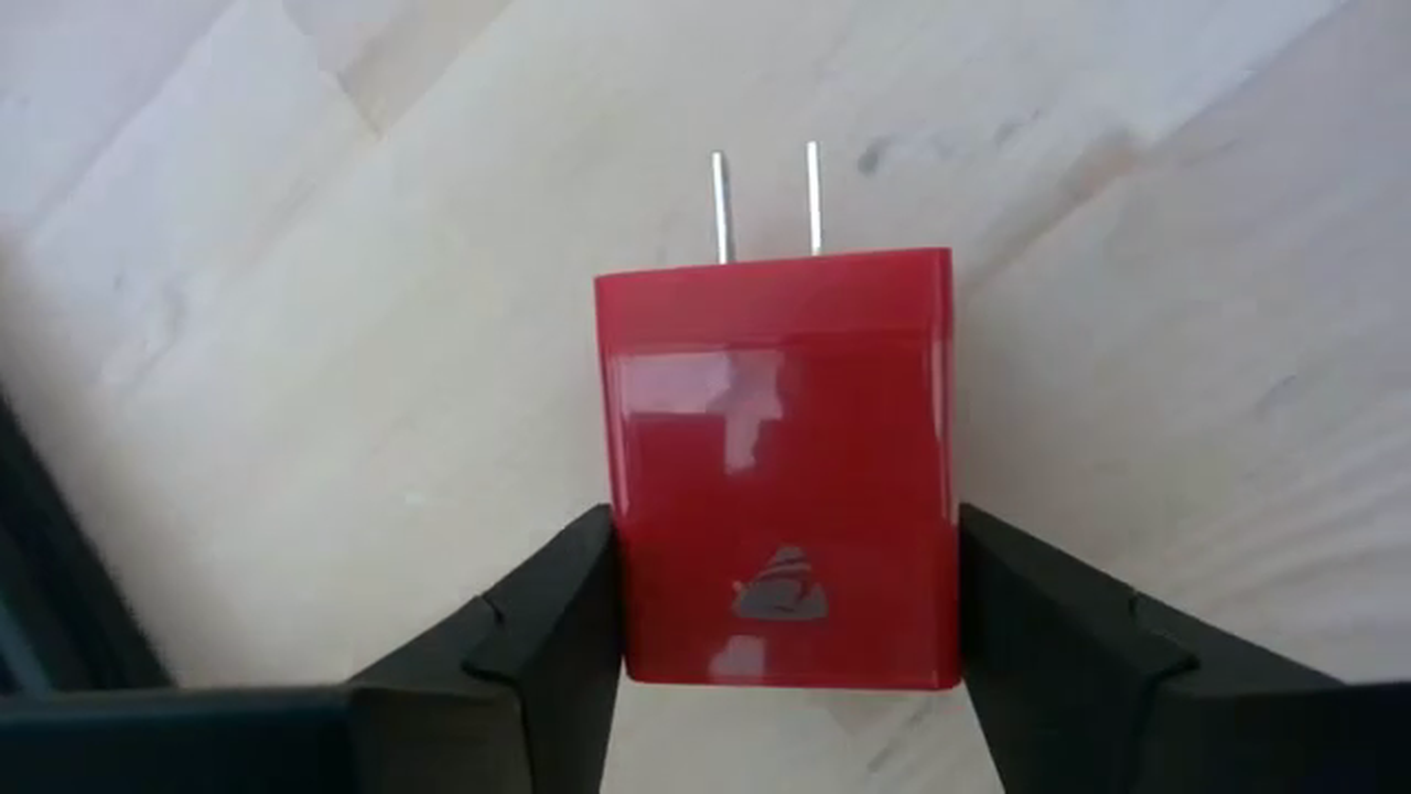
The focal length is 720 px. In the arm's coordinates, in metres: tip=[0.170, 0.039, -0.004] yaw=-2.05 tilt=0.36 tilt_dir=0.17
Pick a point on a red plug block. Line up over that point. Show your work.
Red plug block: pixel (777, 497)
Where the gripper would land: (777, 529)
Error right in the image ≈ 0.003 m
Error up in the image ≈ 0.008 m
Image right, in the arm's axes = (cos(yaw), sin(yaw)) = (cos(-2.05), sin(-2.05)) = (-0.461, -0.887)
Image up, in the arm's axes = (-sin(yaw), cos(yaw)) = (0.887, -0.461)
Move = error right × image right + error up × image up = 0.003 × (-0.461, -0.887) + 0.008 × (0.887, -0.461) = (0.006, -0.006) m
Target = tip + move = (0.170, 0.039) + (0.006, -0.006) = (0.176, 0.033) m
Distance to move = √(0.006² + (-0.006)²) = 0.008 m
Lined up before the move (within 0.02 m)? 0.008 < 0.02, so yes
